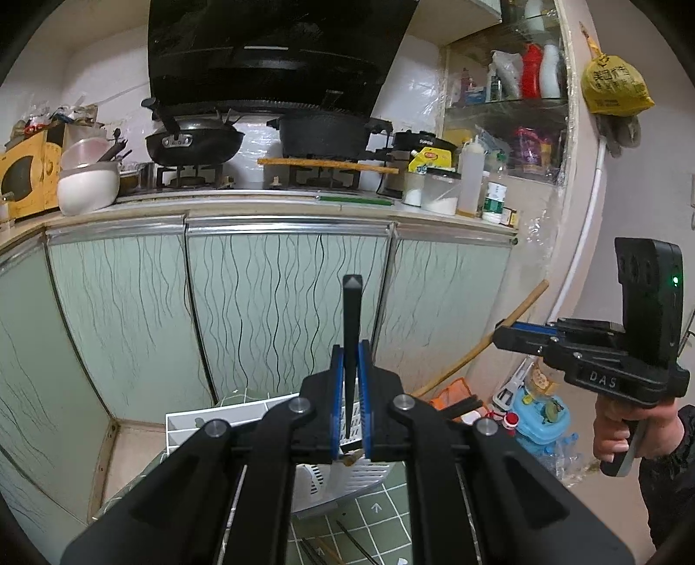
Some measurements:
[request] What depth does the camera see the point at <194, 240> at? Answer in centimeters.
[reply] 47.5
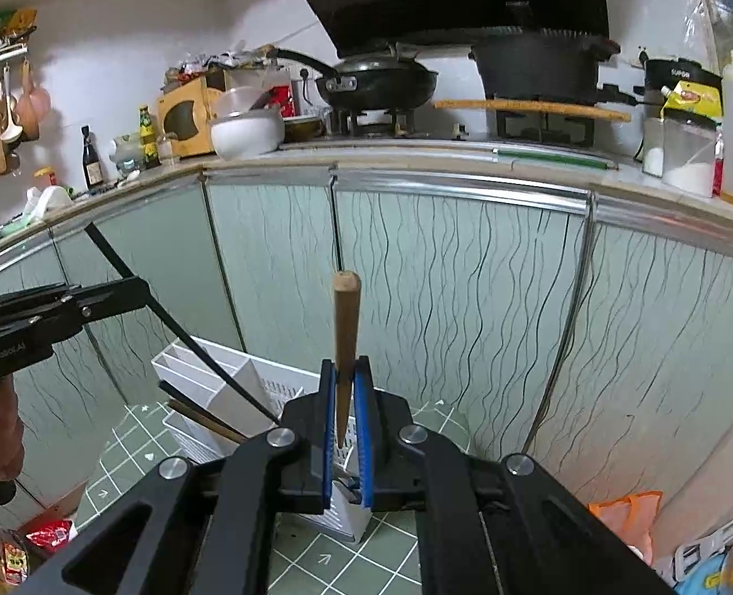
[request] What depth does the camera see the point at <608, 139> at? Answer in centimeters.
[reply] 68.9
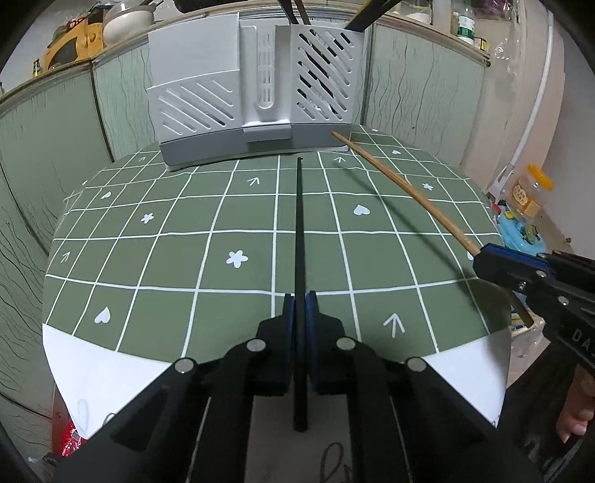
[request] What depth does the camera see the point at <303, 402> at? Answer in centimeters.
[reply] 8.7
